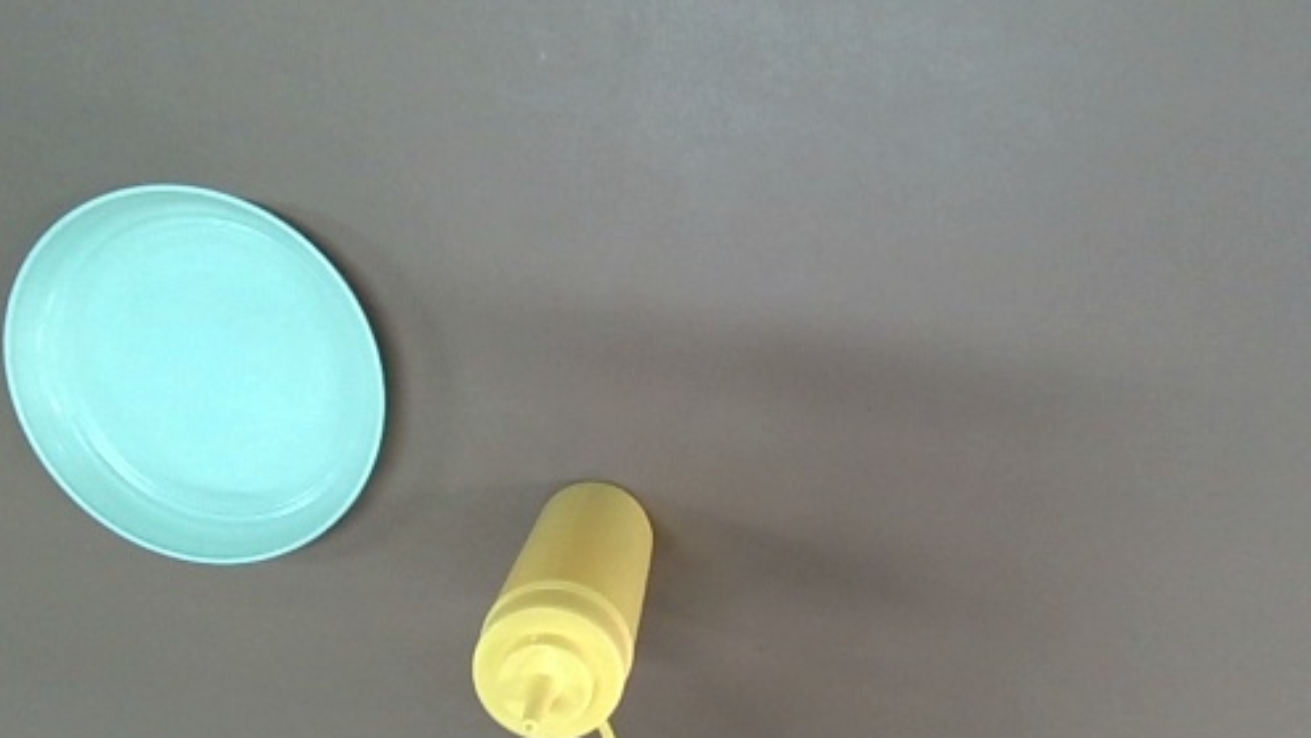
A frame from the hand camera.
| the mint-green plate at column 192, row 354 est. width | 19.8cm |
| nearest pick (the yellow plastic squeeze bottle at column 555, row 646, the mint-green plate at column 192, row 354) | the yellow plastic squeeze bottle |
